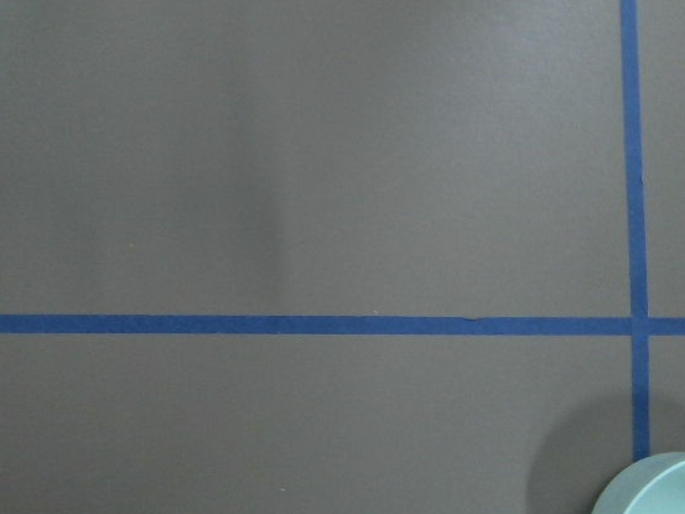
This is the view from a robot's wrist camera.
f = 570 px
The depth at the point at [311, 94] is 0.322 meters.
The depth at the point at [564, 491] is 0.309 meters.
The depth at the point at [397, 372] is 0.312 meters.
The depth at the point at [452, 384] is 0.312 meters.
The depth at the point at [369, 108] is 0.323 meters.
